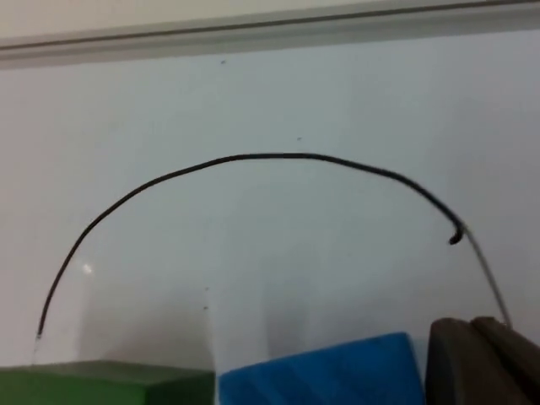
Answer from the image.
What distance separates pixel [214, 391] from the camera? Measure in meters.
Somewhere near 0.191 m.
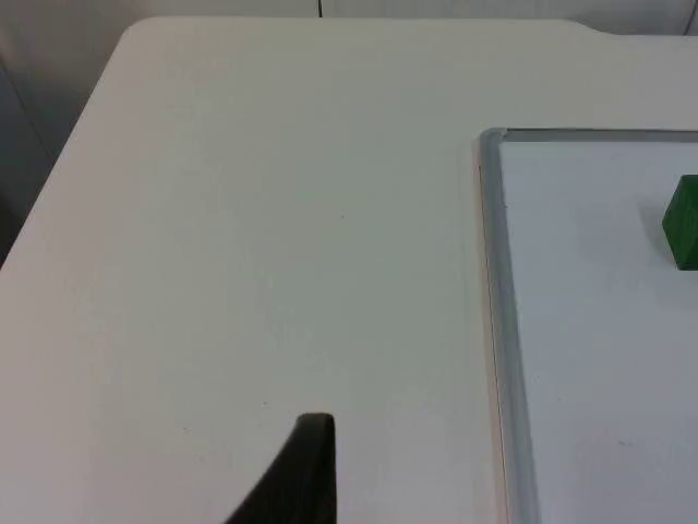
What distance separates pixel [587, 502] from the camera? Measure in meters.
Somewhere near 0.375 m.
